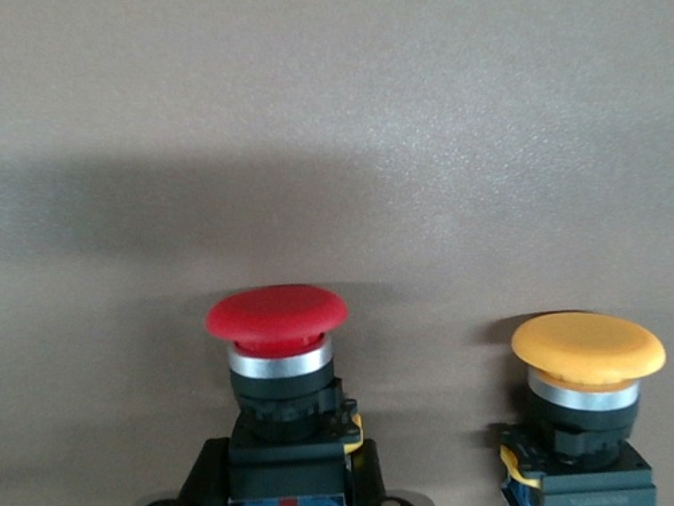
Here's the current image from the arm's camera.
Under 7 cm from the camera, the red button located at [279, 358]?
Answer: no
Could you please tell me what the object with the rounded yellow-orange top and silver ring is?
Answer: A mushroom-head push button
What's the camera's distance to the spot at [28, 459] (cm)?
Answer: 16 cm
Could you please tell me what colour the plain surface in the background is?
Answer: Greyish beige
Give the depth of the yellow-orange-capped button located at [587, 358] relative to the camera. Give it in cm.
Answer: 14 cm
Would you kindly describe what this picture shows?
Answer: Two mushroom-head push buttons, one with a red cap and one with a yellow-orange cap, sit near the bottom of the view against a plain greyish surface.
